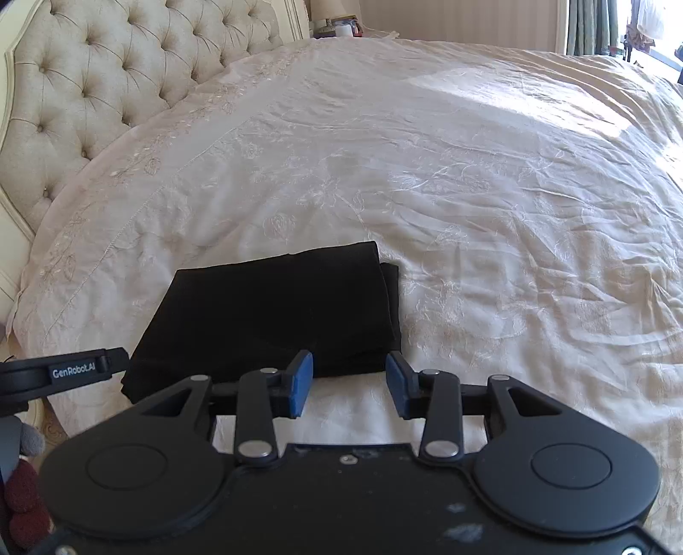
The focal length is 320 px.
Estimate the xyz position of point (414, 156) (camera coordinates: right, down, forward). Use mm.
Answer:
(116, -226, 546)

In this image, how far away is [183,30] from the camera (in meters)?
0.760

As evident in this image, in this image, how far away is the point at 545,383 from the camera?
282mm

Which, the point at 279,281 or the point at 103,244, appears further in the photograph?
the point at 103,244

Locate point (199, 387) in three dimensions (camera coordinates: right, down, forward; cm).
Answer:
(-4.3, 3.0, 8.0)

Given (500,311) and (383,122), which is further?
(383,122)

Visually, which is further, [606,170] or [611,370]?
[606,170]

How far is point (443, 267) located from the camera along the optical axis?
1.279ft

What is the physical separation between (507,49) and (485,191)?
3.568 ft

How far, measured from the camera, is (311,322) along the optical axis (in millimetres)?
345

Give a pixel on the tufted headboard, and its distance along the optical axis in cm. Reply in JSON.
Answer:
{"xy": [128, 64], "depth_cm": 64.3}

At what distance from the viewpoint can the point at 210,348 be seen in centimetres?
33.8

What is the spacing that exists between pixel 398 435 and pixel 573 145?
67.0 cm

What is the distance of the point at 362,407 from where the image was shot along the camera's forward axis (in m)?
0.301

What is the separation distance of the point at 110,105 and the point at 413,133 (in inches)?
34.91

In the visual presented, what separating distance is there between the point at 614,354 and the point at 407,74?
958 millimetres

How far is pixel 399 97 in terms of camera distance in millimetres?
742

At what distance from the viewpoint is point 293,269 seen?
1.314ft
